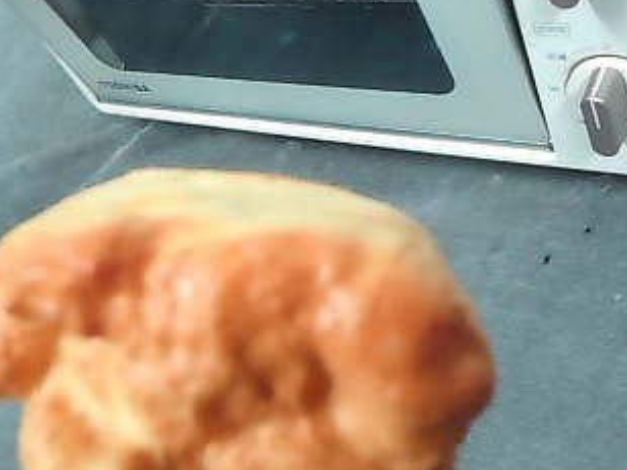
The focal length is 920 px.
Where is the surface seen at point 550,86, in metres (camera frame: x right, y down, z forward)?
(0.093, -0.059, 0.378)

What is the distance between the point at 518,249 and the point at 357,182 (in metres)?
0.099

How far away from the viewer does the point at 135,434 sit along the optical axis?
7.8cm

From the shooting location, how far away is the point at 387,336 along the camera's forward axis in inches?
3.20

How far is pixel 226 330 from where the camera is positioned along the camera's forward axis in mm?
80

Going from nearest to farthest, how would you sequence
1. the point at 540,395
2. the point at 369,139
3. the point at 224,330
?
the point at 224,330 < the point at 540,395 < the point at 369,139

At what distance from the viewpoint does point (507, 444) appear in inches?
14.85

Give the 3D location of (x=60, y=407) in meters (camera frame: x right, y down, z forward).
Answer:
(-0.023, 0.016, 0.081)

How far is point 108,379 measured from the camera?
80 mm

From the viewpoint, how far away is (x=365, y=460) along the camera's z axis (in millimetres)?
83

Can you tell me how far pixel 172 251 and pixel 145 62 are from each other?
0.453 m

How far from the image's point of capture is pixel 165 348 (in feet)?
0.260

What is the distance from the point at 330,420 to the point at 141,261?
0.023 m

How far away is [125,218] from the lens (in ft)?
0.289

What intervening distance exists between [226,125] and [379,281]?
45.3cm

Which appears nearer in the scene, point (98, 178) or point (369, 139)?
point (369, 139)

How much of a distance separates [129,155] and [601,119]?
12.50 inches

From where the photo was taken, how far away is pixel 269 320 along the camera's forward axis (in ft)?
0.267

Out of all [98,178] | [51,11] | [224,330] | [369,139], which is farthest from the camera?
[98,178]

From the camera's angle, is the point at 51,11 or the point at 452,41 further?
the point at 51,11

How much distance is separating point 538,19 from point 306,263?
11.45 inches

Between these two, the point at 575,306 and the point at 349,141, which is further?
the point at 349,141

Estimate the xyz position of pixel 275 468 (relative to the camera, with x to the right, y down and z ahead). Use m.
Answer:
(-0.003, 0.020, 0.080)
